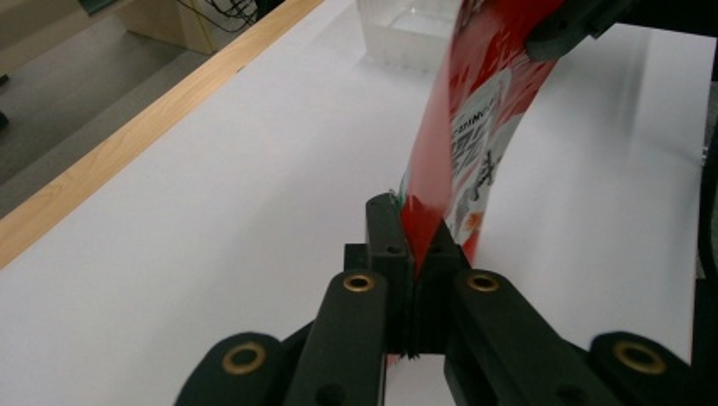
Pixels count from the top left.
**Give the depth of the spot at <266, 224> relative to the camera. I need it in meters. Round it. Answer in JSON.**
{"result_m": 0.32}

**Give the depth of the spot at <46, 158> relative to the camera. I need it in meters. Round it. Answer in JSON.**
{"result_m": 1.30}

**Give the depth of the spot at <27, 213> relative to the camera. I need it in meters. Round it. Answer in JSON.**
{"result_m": 0.38}

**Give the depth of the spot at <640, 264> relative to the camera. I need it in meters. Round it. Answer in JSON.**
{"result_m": 0.27}

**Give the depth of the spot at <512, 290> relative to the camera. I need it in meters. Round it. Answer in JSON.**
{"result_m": 0.07}

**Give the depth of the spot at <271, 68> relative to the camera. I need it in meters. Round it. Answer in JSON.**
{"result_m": 0.46}

